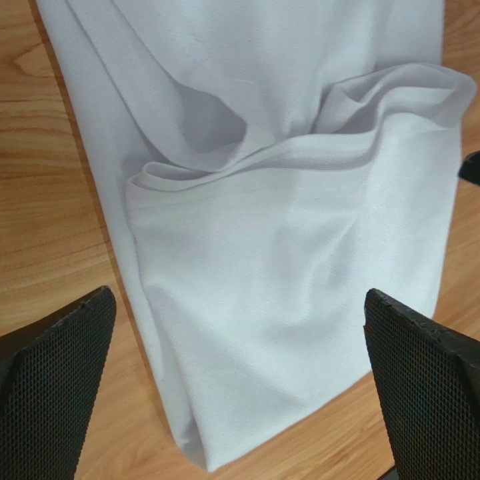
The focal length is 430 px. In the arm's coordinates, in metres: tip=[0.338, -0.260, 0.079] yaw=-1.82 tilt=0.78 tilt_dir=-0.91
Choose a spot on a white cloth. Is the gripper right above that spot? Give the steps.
White cloth: pixel (269, 111)
Spot straight below the gripper: (173, 254)
Offset right in the picture ~ 0.050 m
Offset up in the picture ~ 0.063 m
Picture right, in the arm's axes = (cos(yaw), sin(yaw)) = (cos(-1.82), sin(-1.82)) = (-0.247, -0.969)
Picture up, in the arm's axes = (-sin(yaw), cos(yaw)) = (0.969, -0.247)
Move = offset right * picture right + offset up * picture up = 0.050 * (-0.247, -0.969) + 0.063 * (0.969, -0.247) = (0.049, -0.064) m
New position = tip + move = (0.338, -0.260) + (0.049, -0.064) = (0.387, -0.324) m
Length of the move = sqrt(0.049**2 + (-0.064)**2) = 0.081 m
Lined up (within 0.02 m)? 0.081 >= 0.02, so no
